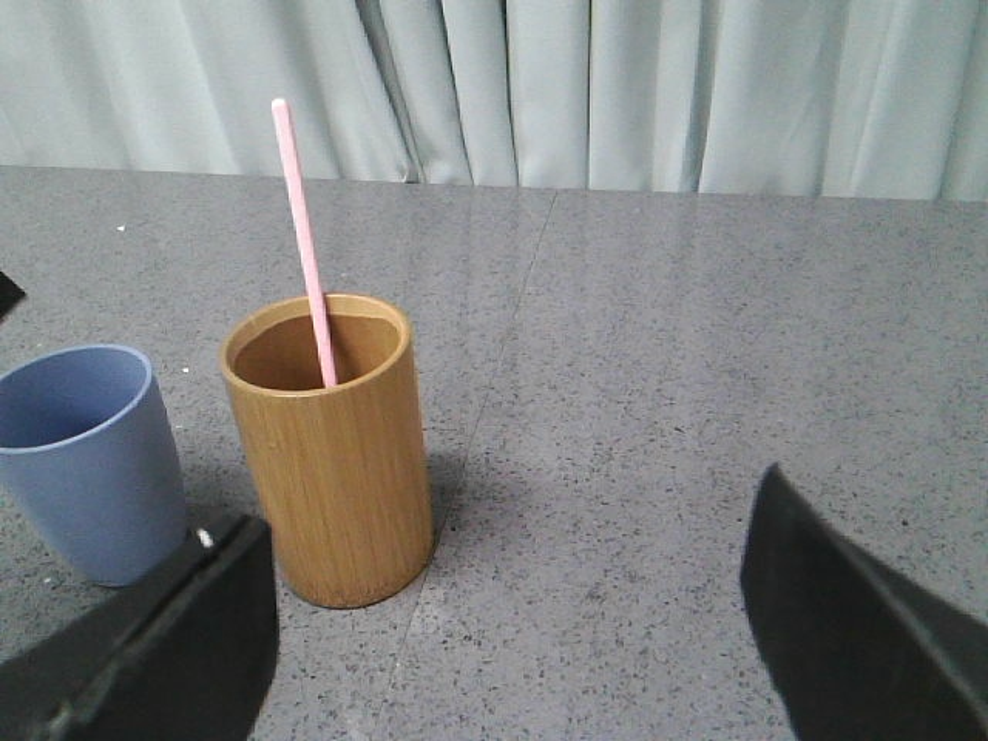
the bamboo cup at pixel (334, 454) left or right of hand - Left
forward reach from the jaw tips to the blue cup at pixel (90, 470) - 19.3 centimeters
fingertip plane to the bamboo cup at pixel (334, 454) - 18.1 centimeters
the blue cup at pixel (90, 470) side relative to gripper (left/right) - Left
